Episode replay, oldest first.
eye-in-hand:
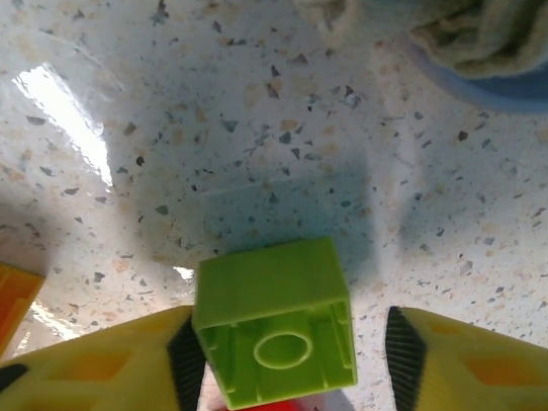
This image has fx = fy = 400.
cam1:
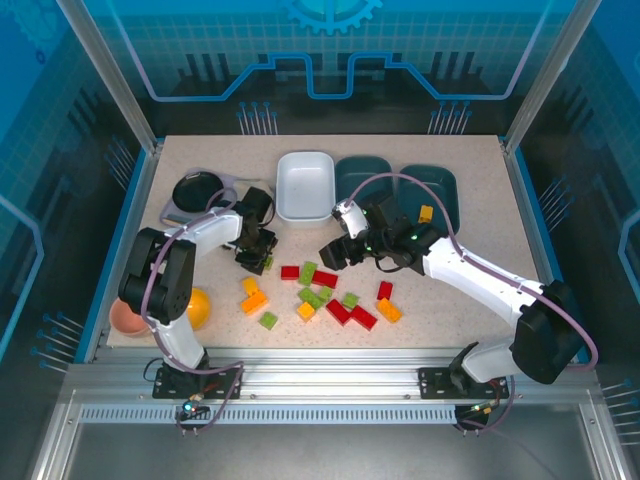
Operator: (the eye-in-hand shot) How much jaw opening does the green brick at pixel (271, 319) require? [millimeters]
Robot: 31 mm
